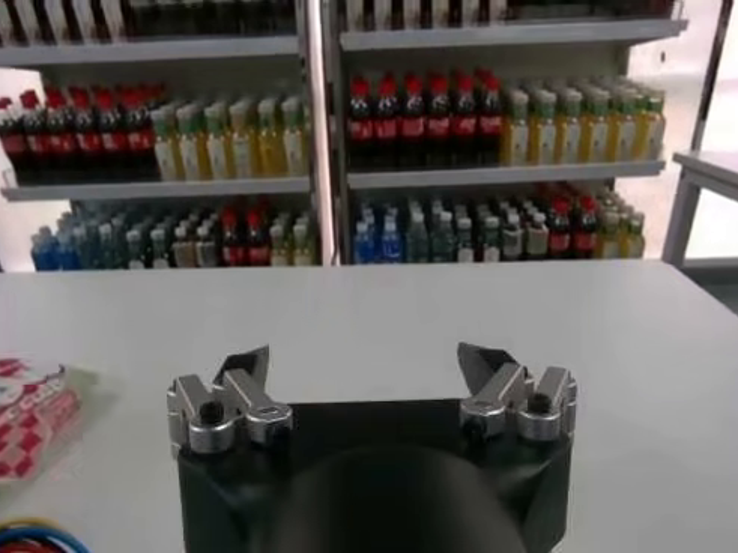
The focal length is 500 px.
How far into the scene is the surface at 116,45, counting from the camera? Answer: Approximately 1.29 metres
3 metres: is the surface at 320,223 farther than that from the camera? Answer: No
Find which of the surface at 75,337 and the surface at 429,232 lies farther from the camera. Answer: The surface at 429,232
What's the camera depth reading for the surface at 531,244? Answer: Approximately 1.44 metres
